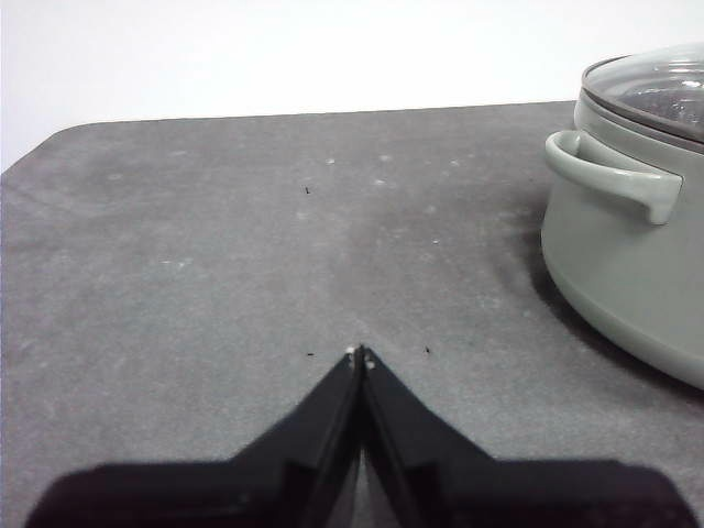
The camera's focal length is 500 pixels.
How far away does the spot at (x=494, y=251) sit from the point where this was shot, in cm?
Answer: Approximately 40.7 cm.
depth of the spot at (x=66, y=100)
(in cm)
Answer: Somewhere near 69.9 cm.
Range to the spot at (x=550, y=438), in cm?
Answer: 25.3 cm or so.
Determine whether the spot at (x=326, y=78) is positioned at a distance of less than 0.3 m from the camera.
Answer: No
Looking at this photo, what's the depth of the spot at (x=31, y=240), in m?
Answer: The camera is 0.434 m from the spot at (x=31, y=240).
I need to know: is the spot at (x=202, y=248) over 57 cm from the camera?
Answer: No
